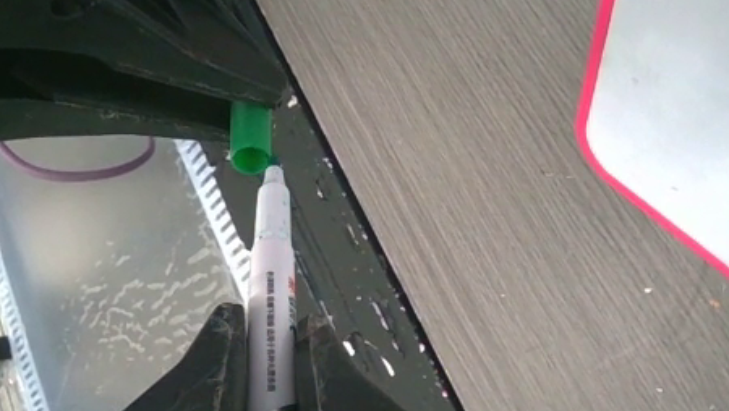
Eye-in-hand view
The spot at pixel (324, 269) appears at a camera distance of 0.49 meters.
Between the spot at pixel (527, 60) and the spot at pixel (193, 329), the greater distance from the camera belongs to the spot at pixel (193, 329).
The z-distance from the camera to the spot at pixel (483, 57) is 0.42 meters.
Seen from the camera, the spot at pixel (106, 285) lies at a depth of 0.65 meters.
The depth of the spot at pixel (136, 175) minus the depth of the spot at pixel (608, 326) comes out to 0.24 meters.
